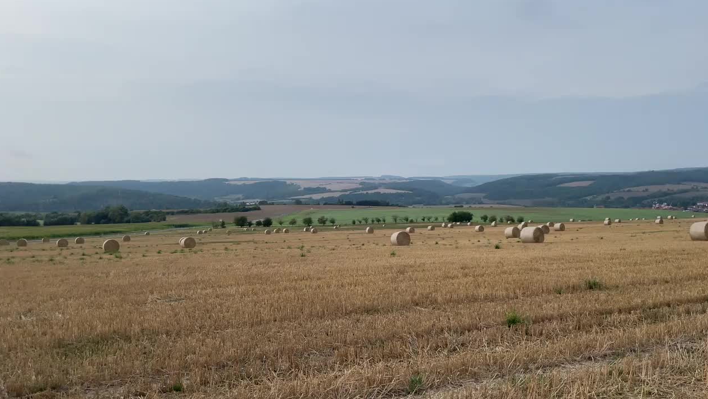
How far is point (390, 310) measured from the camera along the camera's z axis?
10381mm

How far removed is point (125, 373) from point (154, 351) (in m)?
0.86

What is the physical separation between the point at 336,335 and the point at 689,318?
235 inches

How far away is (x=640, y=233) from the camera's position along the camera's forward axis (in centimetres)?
3759

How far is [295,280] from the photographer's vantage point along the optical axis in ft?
48.9

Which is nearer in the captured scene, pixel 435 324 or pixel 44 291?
pixel 435 324

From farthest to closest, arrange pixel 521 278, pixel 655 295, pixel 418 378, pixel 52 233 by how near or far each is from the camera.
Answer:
pixel 52 233, pixel 521 278, pixel 655 295, pixel 418 378

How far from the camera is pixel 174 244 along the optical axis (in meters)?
43.6

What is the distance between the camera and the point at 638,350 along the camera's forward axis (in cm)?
733

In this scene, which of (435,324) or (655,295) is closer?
(435,324)

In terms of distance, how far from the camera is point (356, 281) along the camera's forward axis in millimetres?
14093

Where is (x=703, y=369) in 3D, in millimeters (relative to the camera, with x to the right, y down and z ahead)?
(4134, 2012, 6274)

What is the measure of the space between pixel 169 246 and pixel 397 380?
1476 inches

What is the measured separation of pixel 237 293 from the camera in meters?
12.7

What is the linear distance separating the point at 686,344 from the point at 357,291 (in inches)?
259

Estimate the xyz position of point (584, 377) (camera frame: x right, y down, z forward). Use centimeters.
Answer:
(260, 201, 598)

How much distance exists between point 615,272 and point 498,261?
14.5ft

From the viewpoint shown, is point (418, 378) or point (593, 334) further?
point (593, 334)

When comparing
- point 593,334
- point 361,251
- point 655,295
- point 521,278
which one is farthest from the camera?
point 361,251

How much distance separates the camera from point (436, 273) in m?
15.3

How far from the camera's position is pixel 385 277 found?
1480cm

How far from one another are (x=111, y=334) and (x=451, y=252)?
1779 centimetres

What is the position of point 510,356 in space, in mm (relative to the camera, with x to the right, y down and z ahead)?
(2039, 2036, 6899)
